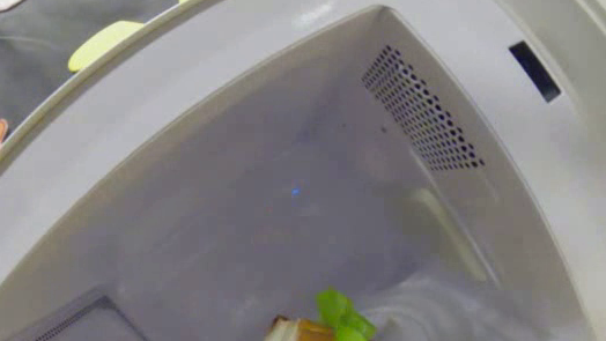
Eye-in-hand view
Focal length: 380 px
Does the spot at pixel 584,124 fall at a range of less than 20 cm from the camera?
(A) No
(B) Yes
B

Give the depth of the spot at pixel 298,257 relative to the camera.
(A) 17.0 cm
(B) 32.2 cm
B

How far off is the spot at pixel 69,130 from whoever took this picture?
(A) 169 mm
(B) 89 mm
B

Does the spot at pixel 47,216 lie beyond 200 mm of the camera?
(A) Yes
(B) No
B

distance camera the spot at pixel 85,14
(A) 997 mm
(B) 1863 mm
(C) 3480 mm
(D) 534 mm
D

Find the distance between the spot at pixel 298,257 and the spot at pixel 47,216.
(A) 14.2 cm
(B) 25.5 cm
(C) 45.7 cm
B

